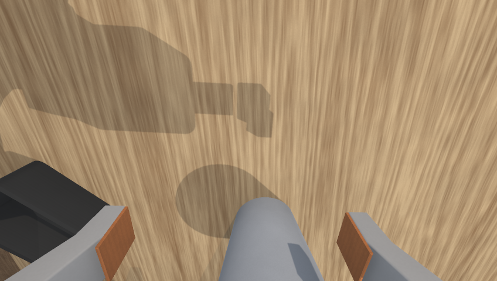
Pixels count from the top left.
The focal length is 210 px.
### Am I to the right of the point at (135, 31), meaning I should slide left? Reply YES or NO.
YES

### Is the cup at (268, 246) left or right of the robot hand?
right

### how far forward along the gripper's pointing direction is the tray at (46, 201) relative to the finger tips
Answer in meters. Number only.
0.065

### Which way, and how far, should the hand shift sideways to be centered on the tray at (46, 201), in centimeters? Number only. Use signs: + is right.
-16.7

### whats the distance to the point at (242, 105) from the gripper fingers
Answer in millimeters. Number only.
101

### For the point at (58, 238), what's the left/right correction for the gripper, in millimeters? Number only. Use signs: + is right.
-193

